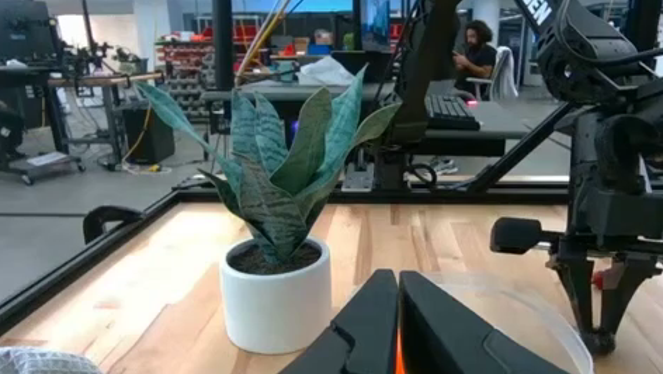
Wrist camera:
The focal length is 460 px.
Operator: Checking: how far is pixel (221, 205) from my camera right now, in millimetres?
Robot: 750 mm
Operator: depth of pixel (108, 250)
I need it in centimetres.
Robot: 59.1 cm
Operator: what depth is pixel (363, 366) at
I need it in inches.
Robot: 2.4 in
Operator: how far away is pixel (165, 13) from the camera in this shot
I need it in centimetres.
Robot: 455.2 cm
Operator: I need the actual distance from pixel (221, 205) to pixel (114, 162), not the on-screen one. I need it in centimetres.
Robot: 340.5 cm
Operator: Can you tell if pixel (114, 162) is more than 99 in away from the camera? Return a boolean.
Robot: true
